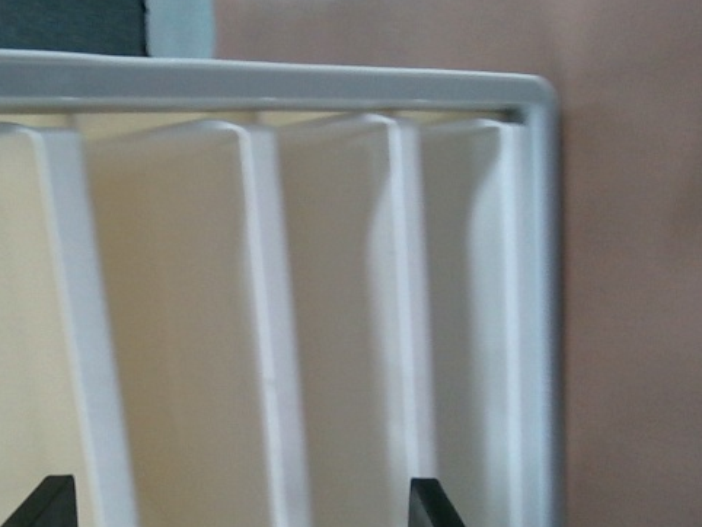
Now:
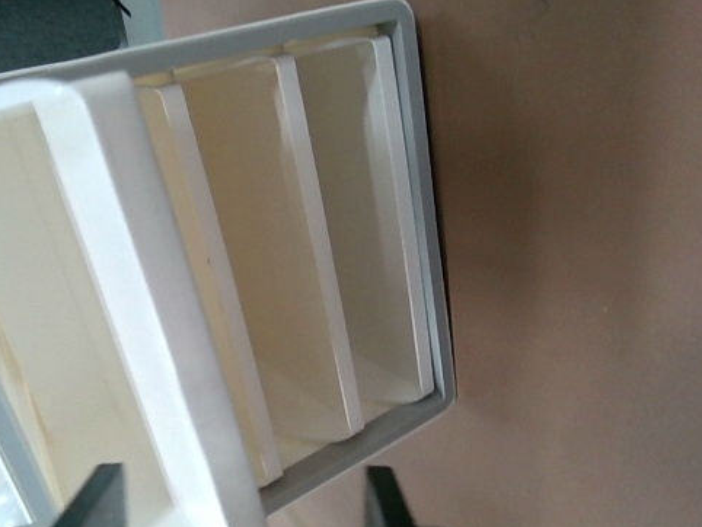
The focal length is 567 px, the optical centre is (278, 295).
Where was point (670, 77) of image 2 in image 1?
out of view
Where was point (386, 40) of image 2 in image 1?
[518, 128]
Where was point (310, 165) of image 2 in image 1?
[413, 270]
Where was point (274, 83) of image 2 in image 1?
[378, 157]
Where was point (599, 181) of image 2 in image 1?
out of view
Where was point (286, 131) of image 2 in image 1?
[385, 221]
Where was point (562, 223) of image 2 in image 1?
out of view
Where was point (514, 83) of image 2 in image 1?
out of view
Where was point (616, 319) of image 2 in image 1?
out of view
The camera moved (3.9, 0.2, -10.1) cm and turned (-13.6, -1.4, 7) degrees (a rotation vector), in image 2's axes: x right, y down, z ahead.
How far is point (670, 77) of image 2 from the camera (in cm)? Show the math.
Match in image 1: out of view, so can't triangulate
Depth by eye ≈ 22.6 cm
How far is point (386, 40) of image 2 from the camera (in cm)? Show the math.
Match in image 1: (518, 128)
Lens distortion: small
Without the rotation = (518, 128) rotated by (13.6, 1.4, -7) degrees = (530, -69)
Parallax in x = 530 - 386 = 144 px
Pixels from centre = 530 - 278 = 252 px
Depth = (focal length * move right - pixels from centre * move ahead) / parallax = (567 * 3.9 - 252 * (-10.1)) / 144 = (2211.3 - (-2545.2)) / 144 = 4756.5 / 144 = 33.0 cm
